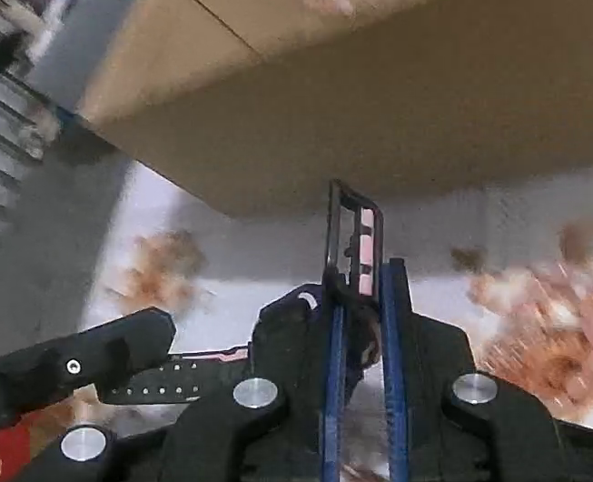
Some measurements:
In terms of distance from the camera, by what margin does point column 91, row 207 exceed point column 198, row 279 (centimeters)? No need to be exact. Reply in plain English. Point column 91, row 207 is 139 centimeters farther back.
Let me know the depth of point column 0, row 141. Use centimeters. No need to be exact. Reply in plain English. That's 234 centimeters.
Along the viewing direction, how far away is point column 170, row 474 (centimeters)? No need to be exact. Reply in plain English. Point column 170, row 474 sits about 7 centimeters away.
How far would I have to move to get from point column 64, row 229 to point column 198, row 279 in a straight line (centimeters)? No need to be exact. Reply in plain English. It comes to 166 centimeters.
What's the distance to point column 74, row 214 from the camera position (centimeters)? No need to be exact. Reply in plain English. 181 centimeters from the camera.
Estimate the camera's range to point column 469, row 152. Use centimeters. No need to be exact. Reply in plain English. Roughly 20 centimeters.
